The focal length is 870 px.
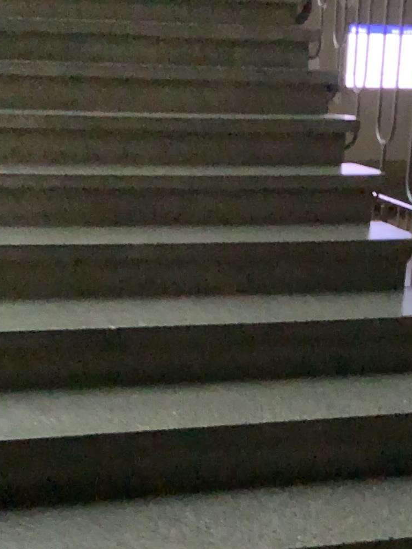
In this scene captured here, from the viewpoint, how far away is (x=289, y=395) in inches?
83.6

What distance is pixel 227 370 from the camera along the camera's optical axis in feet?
7.53

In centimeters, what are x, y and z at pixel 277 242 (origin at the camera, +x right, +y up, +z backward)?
(21, 9, -261)

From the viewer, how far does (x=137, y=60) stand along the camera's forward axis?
3.42m

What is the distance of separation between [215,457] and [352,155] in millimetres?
1419

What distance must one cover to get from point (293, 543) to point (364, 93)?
1777mm

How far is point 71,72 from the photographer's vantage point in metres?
3.30

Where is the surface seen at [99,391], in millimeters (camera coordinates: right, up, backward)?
(-262, -287, -2142)

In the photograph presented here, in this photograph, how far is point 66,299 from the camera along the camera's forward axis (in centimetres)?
241

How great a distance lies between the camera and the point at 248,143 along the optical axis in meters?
3.09

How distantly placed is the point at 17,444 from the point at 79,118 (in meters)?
1.47

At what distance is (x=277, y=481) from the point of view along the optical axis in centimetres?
204

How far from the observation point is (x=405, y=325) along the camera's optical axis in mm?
2366

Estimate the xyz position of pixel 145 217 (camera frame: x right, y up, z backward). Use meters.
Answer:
(-0.19, 0.17, -2.71)

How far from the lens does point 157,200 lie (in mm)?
2793
